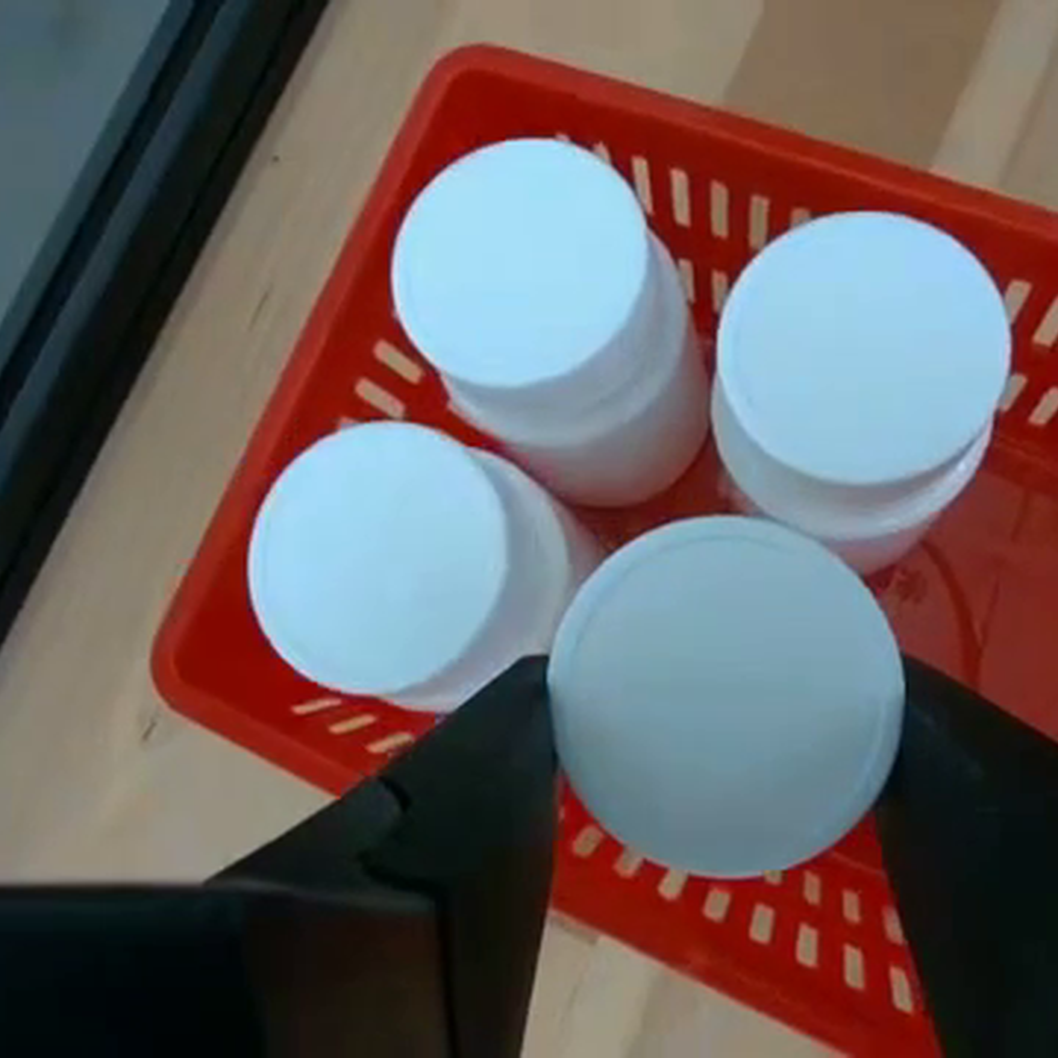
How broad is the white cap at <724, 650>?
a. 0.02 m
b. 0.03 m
b
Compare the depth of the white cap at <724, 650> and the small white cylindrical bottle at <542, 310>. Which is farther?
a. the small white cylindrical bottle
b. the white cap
a
